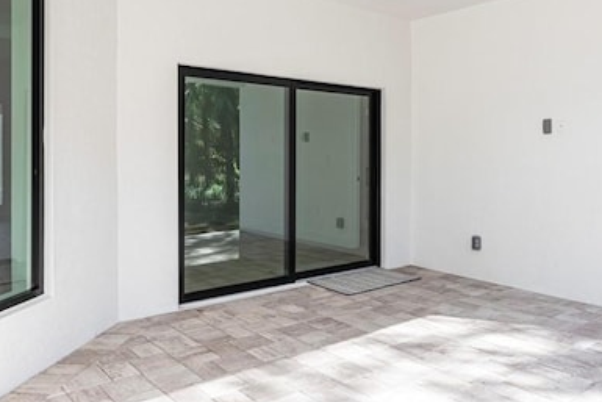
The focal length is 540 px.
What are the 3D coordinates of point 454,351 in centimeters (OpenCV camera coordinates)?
(93, 90, 328)

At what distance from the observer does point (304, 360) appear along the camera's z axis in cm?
320

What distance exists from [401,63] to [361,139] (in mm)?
921

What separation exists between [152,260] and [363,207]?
2325 millimetres

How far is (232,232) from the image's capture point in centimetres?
465

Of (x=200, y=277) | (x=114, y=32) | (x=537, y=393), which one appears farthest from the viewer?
(x=200, y=277)

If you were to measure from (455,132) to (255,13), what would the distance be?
2.25m

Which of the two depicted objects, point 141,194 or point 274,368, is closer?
point 274,368

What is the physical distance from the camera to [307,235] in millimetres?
5093

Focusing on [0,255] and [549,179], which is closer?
[0,255]

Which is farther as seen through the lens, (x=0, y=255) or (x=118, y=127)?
(x=118, y=127)

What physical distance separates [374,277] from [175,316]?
1933 mm

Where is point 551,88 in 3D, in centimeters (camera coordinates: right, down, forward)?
(213, -95, 433)

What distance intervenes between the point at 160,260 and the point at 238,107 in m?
1.37

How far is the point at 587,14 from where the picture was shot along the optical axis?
13.2 feet

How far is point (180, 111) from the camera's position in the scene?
13.5ft

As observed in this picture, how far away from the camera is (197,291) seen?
4.37 m

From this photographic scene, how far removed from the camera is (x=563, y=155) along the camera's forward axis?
14.0 ft

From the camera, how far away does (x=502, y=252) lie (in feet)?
15.8

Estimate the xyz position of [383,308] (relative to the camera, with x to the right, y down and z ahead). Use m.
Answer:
(0.65, 0.83, 4.20)

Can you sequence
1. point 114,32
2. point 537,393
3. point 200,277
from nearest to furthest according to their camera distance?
point 537,393, point 114,32, point 200,277

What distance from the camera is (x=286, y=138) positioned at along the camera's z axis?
475 centimetres

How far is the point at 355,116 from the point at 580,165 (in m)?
2.20
